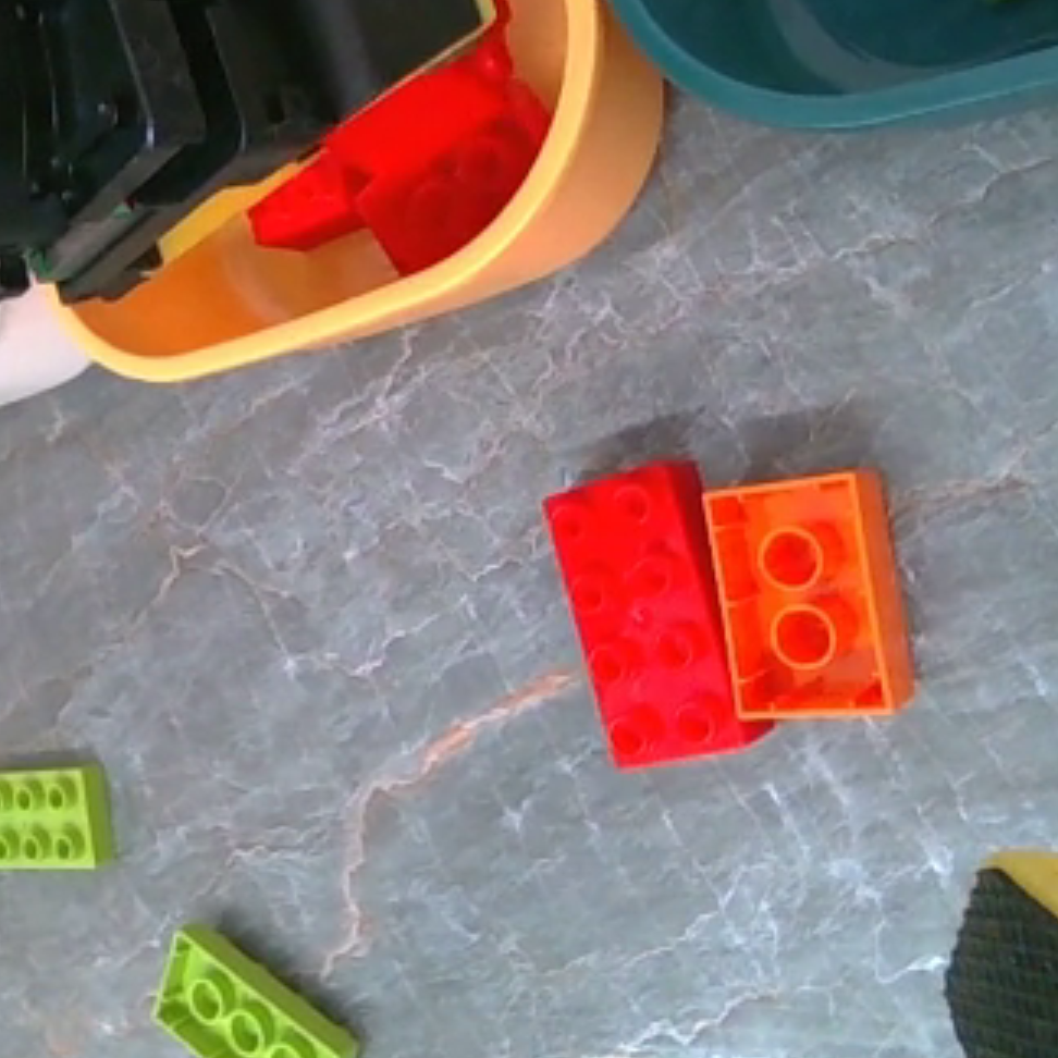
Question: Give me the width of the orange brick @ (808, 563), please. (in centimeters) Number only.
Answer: 3.3

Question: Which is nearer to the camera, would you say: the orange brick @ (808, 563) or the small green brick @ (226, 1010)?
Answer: orange brick

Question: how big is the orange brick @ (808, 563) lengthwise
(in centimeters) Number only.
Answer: 4.8

